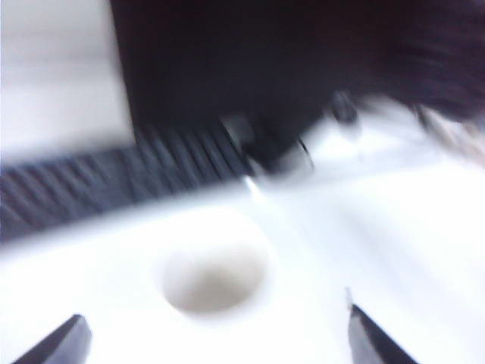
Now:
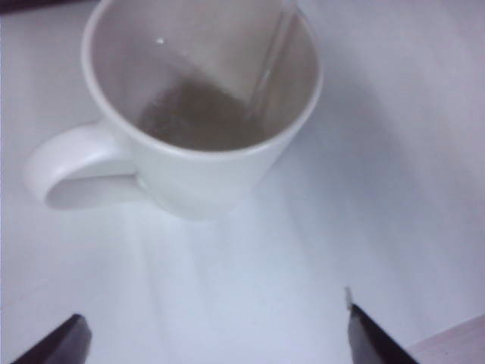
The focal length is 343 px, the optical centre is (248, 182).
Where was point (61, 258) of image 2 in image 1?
out of view
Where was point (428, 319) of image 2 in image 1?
out of view
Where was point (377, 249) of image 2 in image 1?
out of view
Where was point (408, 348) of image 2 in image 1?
out of view
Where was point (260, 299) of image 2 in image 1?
out of view
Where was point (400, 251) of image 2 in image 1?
out of view
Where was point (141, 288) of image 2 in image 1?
out of view
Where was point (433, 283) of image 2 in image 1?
out of view
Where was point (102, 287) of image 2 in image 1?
out of view
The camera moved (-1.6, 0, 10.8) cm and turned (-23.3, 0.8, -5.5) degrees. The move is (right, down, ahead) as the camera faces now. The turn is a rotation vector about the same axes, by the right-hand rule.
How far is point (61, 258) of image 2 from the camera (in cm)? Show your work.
Match in image 1: out of view, so can't triangulate
Estimated depth ≈ 20.5 cm
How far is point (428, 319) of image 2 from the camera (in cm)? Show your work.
Match in image 1: out of view, so can't triangulate
Estimated depth ≈ 23.2 cm
